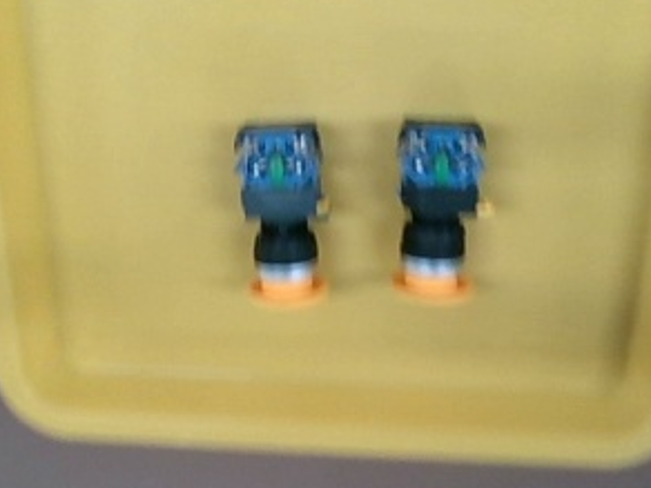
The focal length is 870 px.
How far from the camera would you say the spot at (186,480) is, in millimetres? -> 455
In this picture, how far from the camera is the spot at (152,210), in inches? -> 16.2
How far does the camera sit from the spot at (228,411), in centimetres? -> 42.1
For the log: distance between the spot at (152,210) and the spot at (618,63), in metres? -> 0.219
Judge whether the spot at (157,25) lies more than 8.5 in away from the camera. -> Yep
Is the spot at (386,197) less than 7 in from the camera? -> Nope
